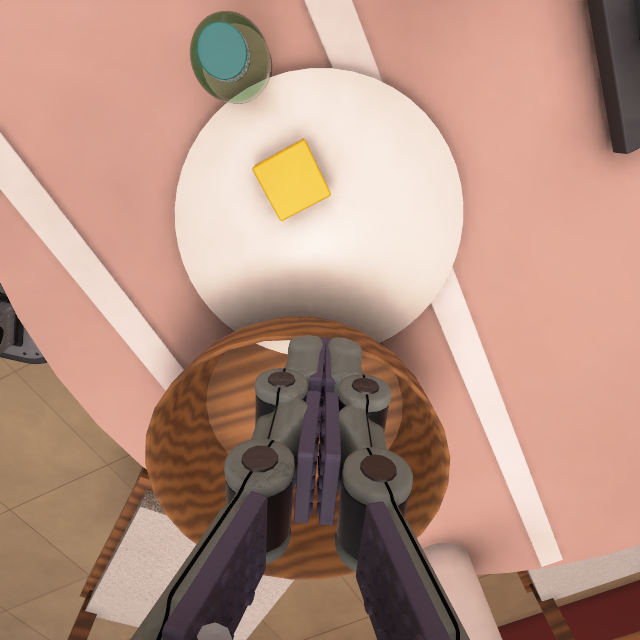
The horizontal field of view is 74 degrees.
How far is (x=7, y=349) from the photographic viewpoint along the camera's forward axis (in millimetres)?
1026

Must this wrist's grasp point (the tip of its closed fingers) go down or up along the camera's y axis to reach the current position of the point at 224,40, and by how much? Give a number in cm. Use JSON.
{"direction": "up", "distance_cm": 21.0}

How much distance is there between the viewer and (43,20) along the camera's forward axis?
13.50 inches

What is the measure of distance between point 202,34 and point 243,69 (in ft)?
0.105

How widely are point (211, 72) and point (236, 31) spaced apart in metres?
0.030

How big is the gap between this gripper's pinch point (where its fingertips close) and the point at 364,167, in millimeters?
292

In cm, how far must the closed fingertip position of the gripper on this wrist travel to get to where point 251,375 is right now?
35.8

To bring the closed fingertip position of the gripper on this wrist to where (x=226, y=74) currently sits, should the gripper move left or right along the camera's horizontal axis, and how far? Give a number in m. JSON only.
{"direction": "left", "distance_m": 0.065}

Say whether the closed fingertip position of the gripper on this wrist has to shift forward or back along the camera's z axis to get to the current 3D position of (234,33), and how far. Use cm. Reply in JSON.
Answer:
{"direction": "forward", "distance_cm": 14.4}

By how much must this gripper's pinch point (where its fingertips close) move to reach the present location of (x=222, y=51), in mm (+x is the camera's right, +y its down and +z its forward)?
(-67, -204, 148)

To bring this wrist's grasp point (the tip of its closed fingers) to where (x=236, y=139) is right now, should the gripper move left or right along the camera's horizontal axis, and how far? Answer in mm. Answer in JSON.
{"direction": "left", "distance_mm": 73}

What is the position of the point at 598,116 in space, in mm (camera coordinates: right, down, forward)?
(262, -191, 398)

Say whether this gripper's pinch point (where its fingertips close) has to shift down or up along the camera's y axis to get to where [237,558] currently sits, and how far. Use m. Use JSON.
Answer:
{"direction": "down", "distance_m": 0.019}

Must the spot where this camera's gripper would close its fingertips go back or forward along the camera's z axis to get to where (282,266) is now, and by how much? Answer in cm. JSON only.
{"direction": "forward", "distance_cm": 27.7}

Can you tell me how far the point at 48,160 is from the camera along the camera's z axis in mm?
388

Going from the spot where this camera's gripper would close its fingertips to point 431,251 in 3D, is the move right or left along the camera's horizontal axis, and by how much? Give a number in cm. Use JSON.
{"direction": "right", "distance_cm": 10.9}

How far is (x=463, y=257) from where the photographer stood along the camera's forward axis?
451 mm

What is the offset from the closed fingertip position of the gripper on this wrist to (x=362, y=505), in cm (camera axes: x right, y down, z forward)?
(0.8, 1.5, -5.2)

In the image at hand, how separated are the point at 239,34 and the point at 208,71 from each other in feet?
0.103

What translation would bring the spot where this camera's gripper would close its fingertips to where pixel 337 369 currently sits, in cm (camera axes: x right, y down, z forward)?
(0.5, -0.8, -1.1)
